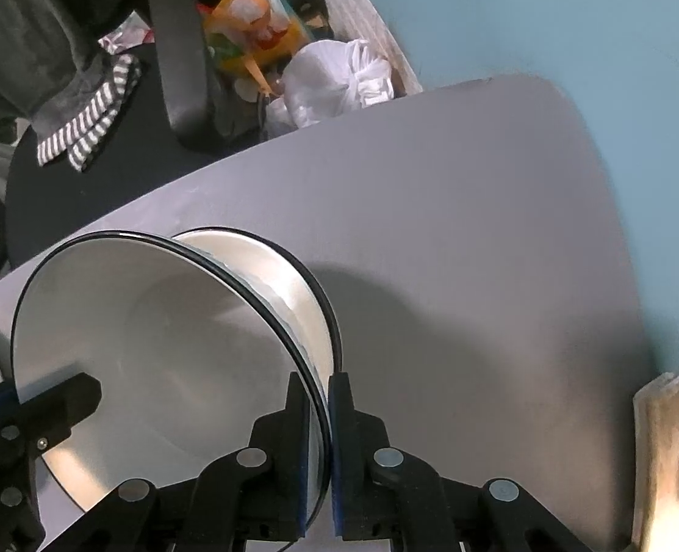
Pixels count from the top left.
Prompt: depth from camera for the spot at (296, 455)
Response: ~3.2 inches.

Prompt: Tell me the distance from the camera to the spot at (574, 223).
Response: ~7.7 inches.

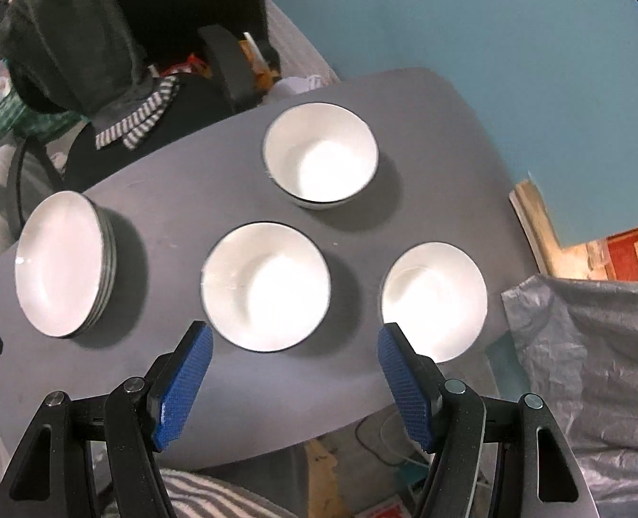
Prompt: depth from camera for the spot at (374, 35)
Response: ~16.1 inches.

Prompt: Tell me the distance from the camera to the spot at (143, 247).
Response: ~10.8 inches.

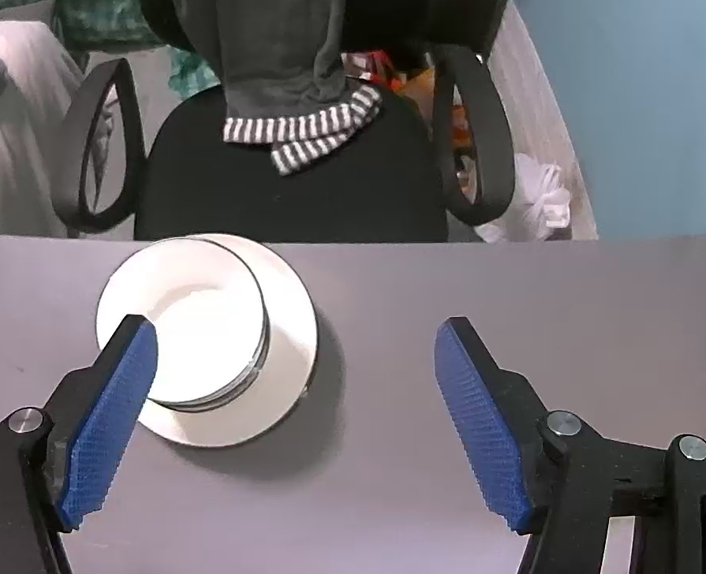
Prompt: depth from camera for the spot at (321, 522)
Response: ~13.3 inches.

Prompt: Tell me the distance from the camera to the spot at (574, 333).
Response: ~15.3 inches.

